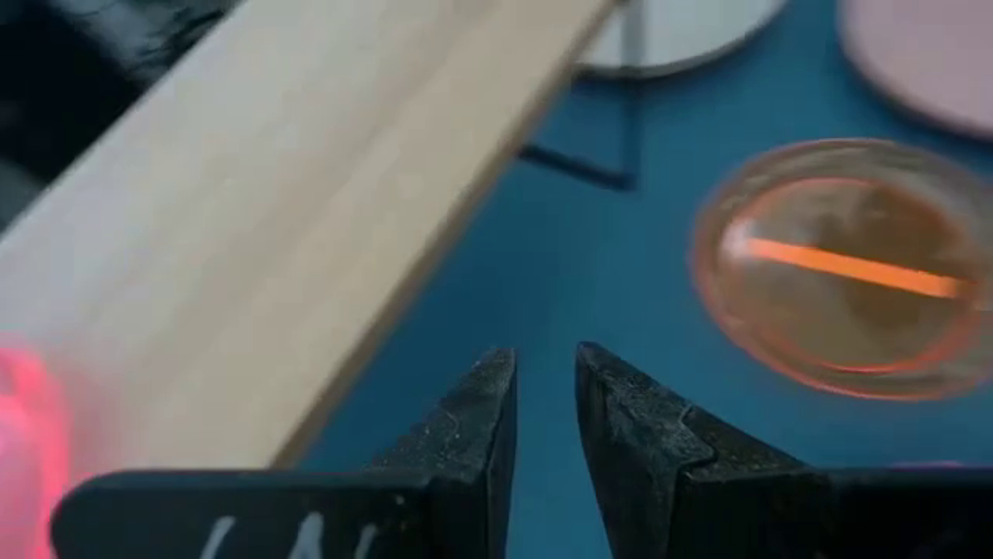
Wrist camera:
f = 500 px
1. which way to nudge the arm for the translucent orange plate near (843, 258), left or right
Right, that's it.
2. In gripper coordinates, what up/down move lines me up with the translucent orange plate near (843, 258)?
It's 2.6 centimetres down.
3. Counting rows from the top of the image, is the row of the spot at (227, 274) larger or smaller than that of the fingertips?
The row number is smaller for the spot at (227, 274).
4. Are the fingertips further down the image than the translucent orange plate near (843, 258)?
Yep.
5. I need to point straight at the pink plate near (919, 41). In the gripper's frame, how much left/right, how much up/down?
The gripper should go 26.4 centimetres right and 9.4 centimetres up.
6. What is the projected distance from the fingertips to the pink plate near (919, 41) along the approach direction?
26.7 centimetres or so.
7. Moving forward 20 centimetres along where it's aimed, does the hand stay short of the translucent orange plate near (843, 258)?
nope
